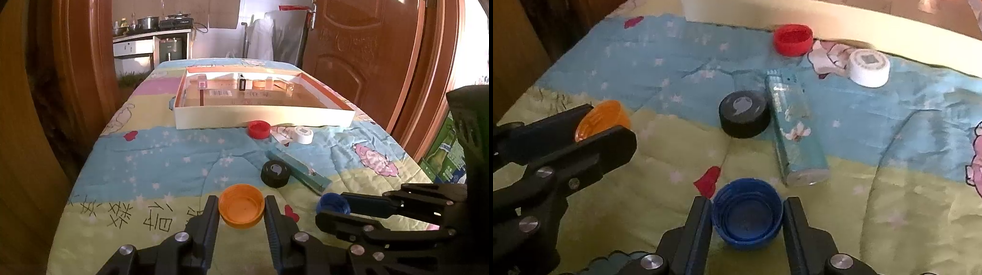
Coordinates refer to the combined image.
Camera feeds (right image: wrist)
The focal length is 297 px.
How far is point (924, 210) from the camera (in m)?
0.124
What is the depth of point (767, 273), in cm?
11.7
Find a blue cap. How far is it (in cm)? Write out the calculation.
Position in the image: (746, 220)
Opposite edges: (747, 177), (748, 249)
Apparent size = sqrt((748 - 747)**2 + (249 - 177)**2) = 72 px
True size ~ 3.0 cm
Distance from the camera = focal length * true size / apparent size = 297 * 3.0 / 72 = 12.4 cm
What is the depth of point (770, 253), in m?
0.123
